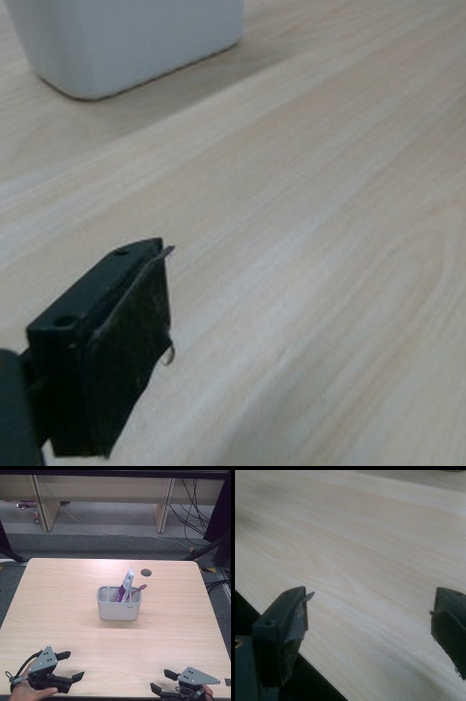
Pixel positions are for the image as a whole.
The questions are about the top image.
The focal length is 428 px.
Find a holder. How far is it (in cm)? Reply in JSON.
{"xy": [122, 40], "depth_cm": 24.2}
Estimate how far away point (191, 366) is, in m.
0.156
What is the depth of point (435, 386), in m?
0.164
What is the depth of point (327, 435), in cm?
14.7
